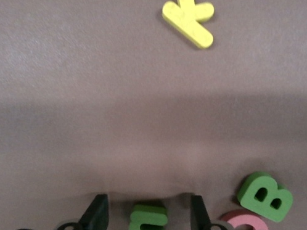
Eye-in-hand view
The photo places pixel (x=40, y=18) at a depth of 0.14 m.
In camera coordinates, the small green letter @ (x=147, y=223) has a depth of 0.16 m.
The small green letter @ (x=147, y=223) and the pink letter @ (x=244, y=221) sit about 0.06 m from each other.
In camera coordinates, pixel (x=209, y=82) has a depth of 0.14 m.
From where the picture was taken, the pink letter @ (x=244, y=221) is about 0.15 m away.
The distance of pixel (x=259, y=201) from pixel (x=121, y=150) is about 0.09 m.
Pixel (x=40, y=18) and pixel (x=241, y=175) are 0.16 m apart.
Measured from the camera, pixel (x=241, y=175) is 0.15 m away.
